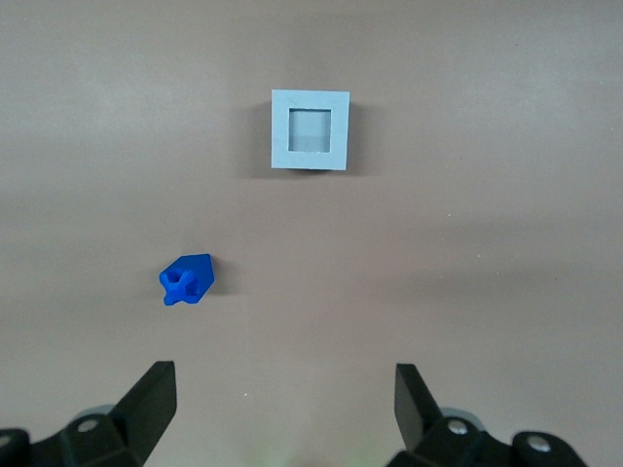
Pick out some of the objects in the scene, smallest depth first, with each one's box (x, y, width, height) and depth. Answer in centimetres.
1. blue plastic block: [272, 90, 77, 80]; 45.1 cm
2. blue plastic block: [160, 254, 55, 52]; 48.4 cm

